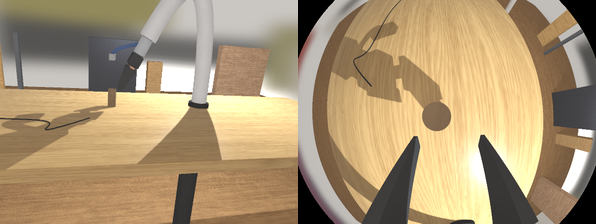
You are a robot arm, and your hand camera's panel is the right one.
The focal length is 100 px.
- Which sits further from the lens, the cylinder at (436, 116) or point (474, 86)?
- Point (474, 86).
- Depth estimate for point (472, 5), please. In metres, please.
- 0.181 m.
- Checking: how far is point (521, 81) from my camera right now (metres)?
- 0.180 m.
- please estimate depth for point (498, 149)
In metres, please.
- 0.177 m.
